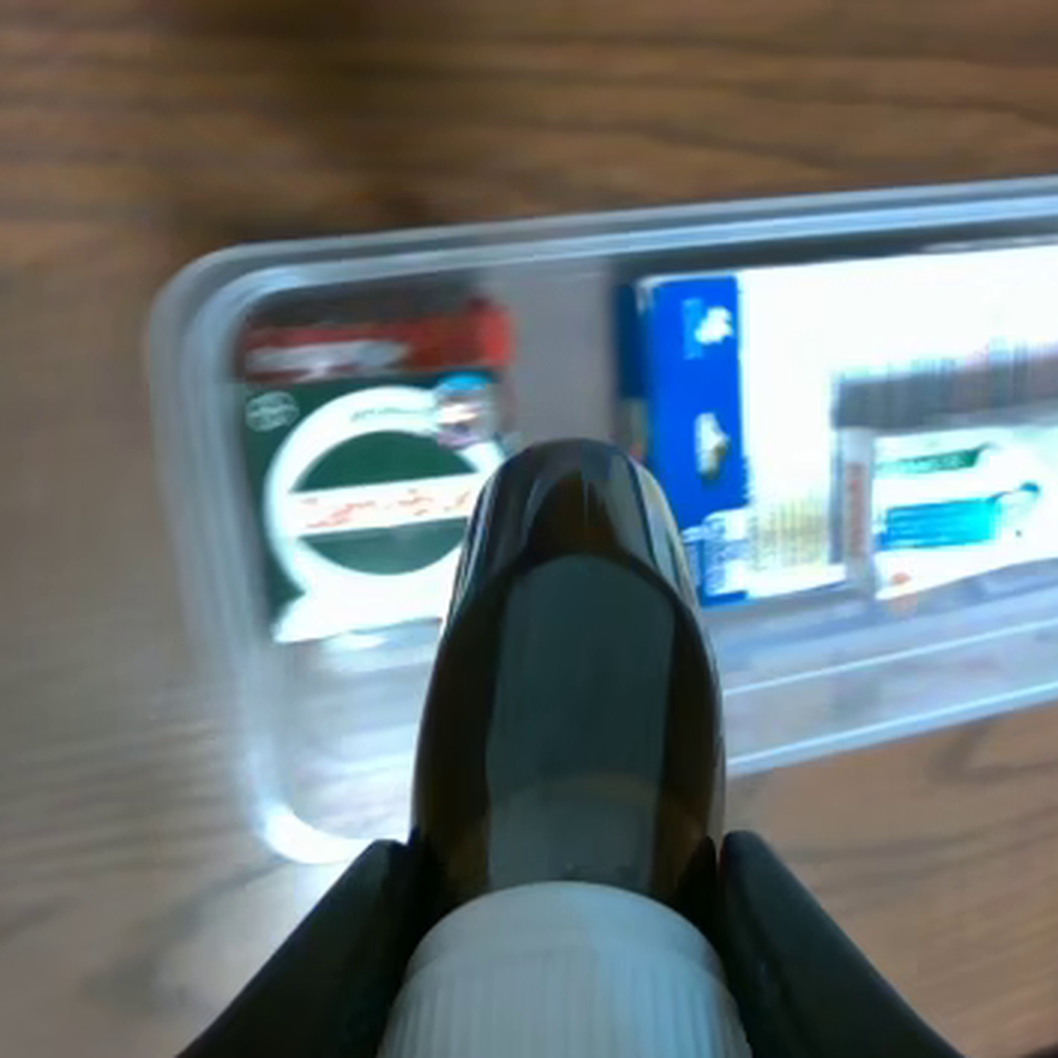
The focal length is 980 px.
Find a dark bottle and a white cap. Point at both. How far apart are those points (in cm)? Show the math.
Dark bottle: at (570, 762), depth ≈ 8.5 cm
White cap: at (564, 975), depth ≈ 6.7 cm
Gap in the image plane ≈ 1.1 cm
Depth gap = 8.5 - 6.7 = 1.8 cm
Total distance = √(gap in the image plane² + depth gap²) = √(1.1² + 1.8²) = 2.1 cm
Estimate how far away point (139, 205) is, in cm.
26.6
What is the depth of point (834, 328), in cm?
29.5
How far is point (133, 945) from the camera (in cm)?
30.9
